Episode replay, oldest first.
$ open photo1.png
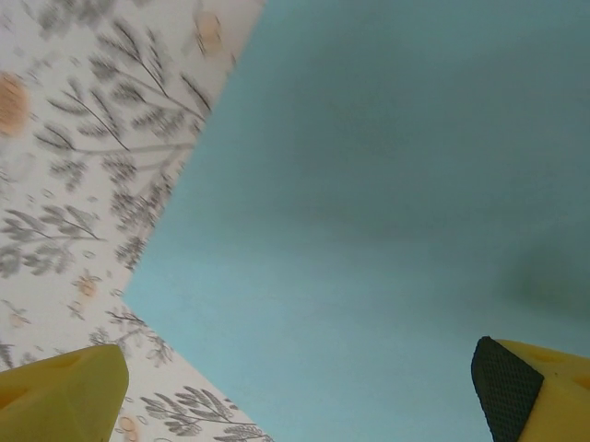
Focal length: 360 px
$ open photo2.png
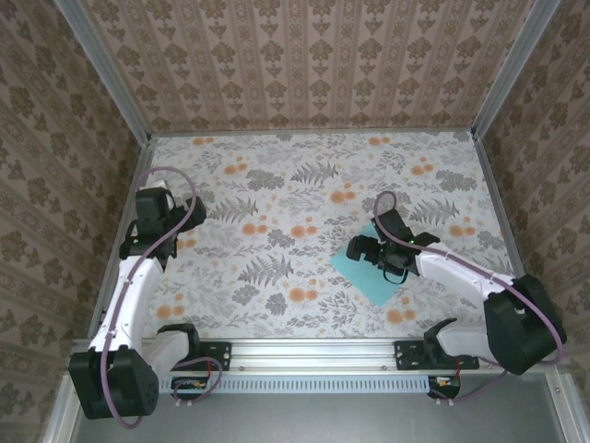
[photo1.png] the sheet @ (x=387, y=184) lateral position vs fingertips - 2.8cm right
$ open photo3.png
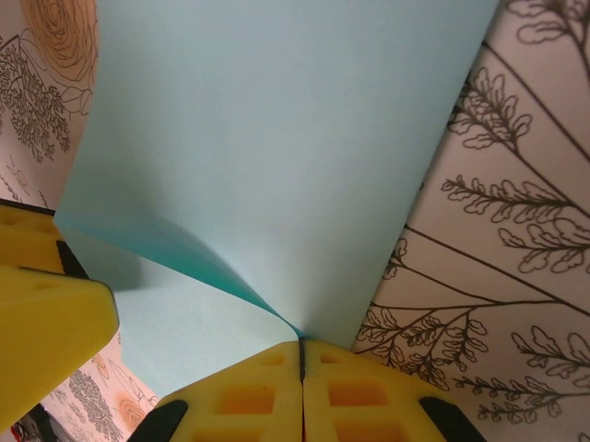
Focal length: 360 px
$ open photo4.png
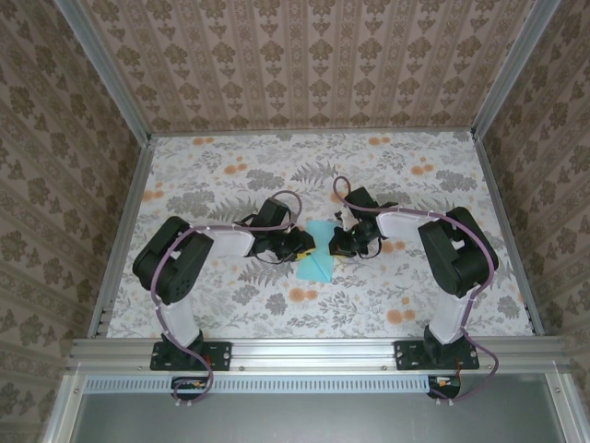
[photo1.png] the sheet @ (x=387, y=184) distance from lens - 11.7cm
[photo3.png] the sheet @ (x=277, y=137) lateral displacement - 0.6cm left
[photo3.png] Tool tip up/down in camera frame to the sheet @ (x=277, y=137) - Up
